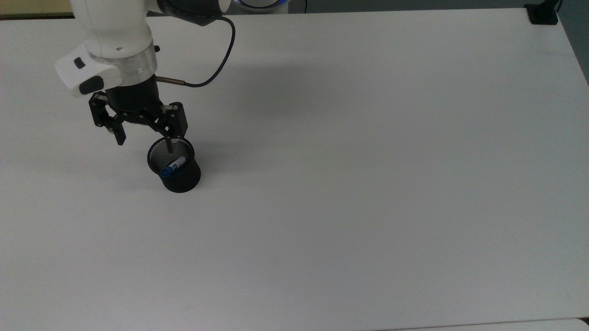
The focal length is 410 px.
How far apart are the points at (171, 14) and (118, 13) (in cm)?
9.8
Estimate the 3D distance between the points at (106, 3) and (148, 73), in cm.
12.0
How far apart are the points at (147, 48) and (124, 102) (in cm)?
9.6
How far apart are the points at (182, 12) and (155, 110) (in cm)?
16.6
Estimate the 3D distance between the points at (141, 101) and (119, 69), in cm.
7.2
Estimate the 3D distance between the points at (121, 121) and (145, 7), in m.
0.212
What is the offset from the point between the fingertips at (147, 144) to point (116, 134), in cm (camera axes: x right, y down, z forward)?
-4.2, -1.4, -2.8
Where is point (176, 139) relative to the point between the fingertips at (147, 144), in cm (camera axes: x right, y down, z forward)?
5.7, -0.6, -1.8
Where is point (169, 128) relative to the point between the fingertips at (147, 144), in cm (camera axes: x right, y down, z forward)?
5.0, -2.6, -3.1
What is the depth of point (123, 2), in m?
0.480
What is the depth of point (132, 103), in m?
0.601
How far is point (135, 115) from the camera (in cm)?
65.4
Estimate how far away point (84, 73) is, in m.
0.531
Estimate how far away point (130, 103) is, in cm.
60.0
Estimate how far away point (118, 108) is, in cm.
61.0
